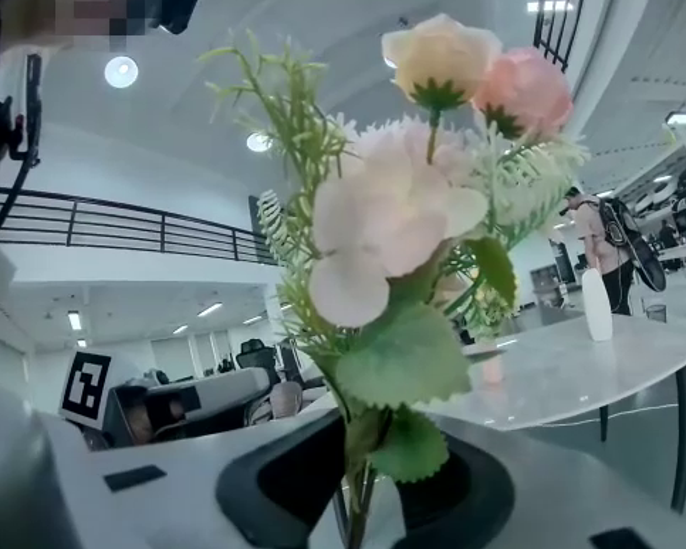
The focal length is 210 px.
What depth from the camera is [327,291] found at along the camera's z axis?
0.08 metres

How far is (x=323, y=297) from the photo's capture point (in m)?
0.08

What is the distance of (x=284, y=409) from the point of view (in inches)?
52.02

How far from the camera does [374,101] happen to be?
457.1cm

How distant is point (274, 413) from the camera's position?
53.90 inches

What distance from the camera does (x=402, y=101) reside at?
4541mm
